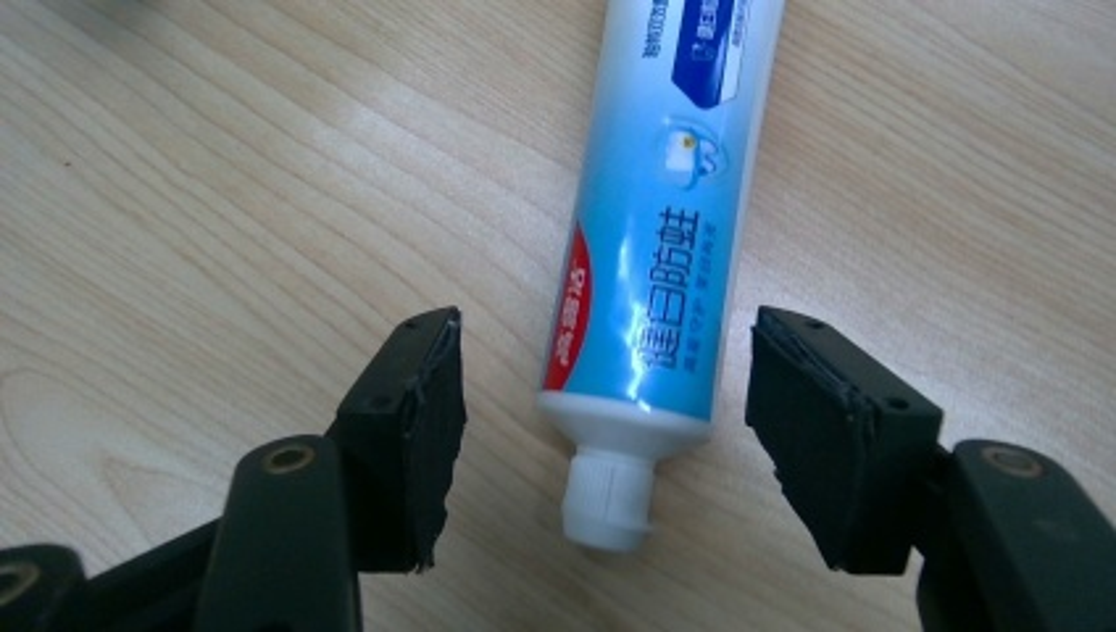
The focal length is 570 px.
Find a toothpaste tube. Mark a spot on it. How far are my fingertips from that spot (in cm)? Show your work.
Where the fingertips would meet: at (602, 348), depth ≈ 11.2 cm
Toothpaste tube: at (659, 251), depth ≈ 11.3 cm
Ahead = object depth − fingertip depth = 11.3 − 11.2 = 0.1 cm
Right of the fingertips ≈ 1.1 cm
Down from the fingertips ≈ -1.9 cm
Distance = √(ahead² + right² + down²) = √(0.1² + 1.1² + (-1.9)²) = 2.2 cm
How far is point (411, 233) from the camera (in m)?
0.156
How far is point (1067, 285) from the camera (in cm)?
13.6
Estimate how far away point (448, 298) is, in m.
0.151
